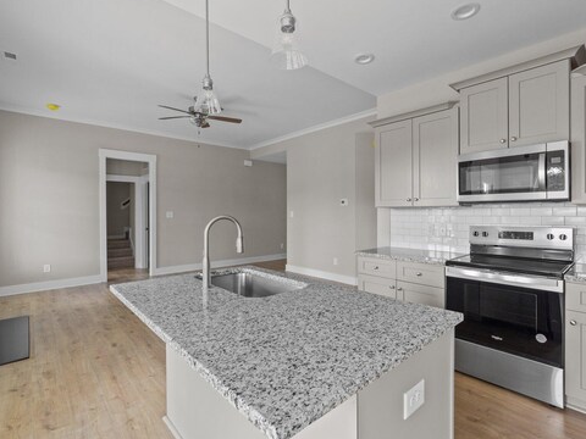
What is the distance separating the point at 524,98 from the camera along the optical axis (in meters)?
2.30

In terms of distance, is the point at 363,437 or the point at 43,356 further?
the point at 43,356

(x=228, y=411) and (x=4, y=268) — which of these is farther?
(x=4, y=268)

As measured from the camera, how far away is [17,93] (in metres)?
4.19

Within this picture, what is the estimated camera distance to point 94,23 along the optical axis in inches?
102

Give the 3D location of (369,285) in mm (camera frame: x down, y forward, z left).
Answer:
(634, 3082, -736)

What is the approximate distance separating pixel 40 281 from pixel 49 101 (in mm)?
2651

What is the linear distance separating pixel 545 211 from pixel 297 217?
432 cm

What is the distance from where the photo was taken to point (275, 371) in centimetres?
82

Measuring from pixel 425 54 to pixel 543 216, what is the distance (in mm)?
1611

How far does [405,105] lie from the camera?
3.32 metres

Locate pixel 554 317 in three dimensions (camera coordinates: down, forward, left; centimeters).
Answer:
(61, 197, -163)

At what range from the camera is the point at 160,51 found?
3.03m

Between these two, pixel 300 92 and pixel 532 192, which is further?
pixel 300 92

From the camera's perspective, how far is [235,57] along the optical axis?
314 cm

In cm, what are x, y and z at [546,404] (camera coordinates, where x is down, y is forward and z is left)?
(118, 205, -163)

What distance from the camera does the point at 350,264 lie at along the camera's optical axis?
5.33 m

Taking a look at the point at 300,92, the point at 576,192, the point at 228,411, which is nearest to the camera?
the point at 228,411

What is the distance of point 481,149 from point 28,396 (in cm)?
378

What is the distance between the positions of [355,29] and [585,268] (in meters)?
2.24

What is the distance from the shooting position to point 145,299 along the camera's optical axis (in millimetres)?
1492

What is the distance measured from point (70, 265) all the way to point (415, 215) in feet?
17.3

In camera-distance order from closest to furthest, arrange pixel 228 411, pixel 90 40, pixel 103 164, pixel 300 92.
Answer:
pixel 228 411, pixel 90 40, pixel 300 92, pixel 103 164
